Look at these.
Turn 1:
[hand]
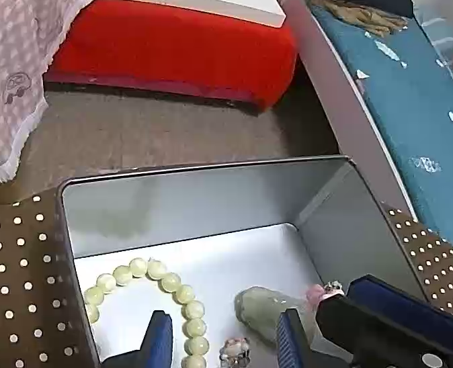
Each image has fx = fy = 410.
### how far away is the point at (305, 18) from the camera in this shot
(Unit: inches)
Looks like 50.0 in.

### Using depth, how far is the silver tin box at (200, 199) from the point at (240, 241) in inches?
Approximately 2.3 in.

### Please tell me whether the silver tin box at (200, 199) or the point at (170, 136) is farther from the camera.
The point at (170, 136) lies farther out.

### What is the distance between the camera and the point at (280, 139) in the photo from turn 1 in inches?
Roughly 55.8 in.

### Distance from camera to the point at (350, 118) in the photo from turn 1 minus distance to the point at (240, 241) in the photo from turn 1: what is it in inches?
Just about 31.7 in.

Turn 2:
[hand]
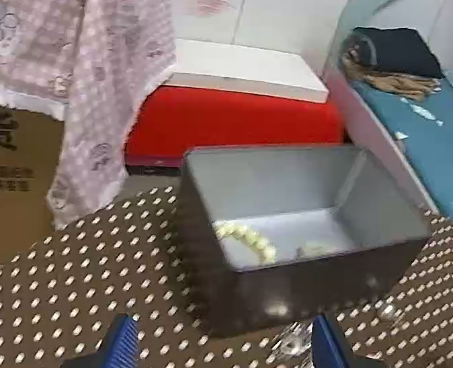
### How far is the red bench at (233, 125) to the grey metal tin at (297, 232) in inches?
Estimated: 39.9 in.

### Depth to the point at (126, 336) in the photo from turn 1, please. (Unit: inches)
Approximately 7.0 in.

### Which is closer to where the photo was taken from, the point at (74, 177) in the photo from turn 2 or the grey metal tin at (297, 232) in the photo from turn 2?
I'd say the grey metal tin at (297, 232) in the photo from turn 2.

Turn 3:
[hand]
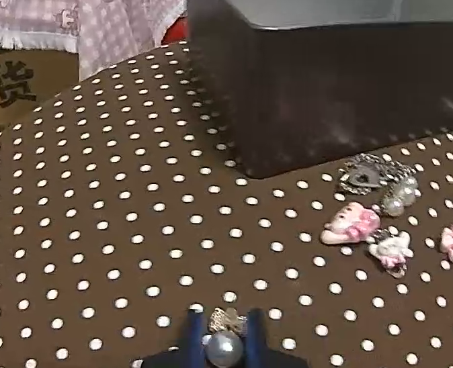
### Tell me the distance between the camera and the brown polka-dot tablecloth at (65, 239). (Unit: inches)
6.0 in.

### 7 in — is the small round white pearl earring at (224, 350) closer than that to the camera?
Yes.

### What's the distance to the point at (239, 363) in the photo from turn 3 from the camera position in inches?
The depth is 4.7 in.

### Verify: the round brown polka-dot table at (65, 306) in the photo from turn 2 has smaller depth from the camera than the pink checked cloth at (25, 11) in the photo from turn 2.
Yes.

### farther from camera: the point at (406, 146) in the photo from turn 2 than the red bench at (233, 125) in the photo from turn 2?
No.

